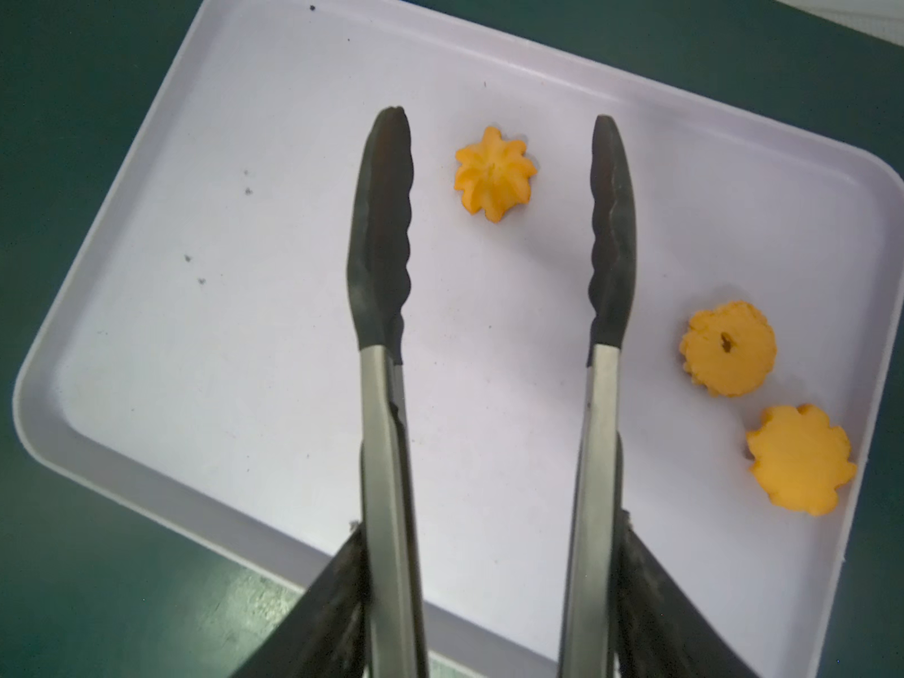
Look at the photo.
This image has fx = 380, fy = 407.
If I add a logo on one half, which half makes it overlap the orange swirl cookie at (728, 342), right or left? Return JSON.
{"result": "right"}

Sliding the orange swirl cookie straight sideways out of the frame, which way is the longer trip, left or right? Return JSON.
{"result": "left"}

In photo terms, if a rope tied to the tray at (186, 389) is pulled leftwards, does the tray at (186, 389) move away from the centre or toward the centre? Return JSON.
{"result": "away from the centre"}

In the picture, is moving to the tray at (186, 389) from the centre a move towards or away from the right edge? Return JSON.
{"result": "away from"}

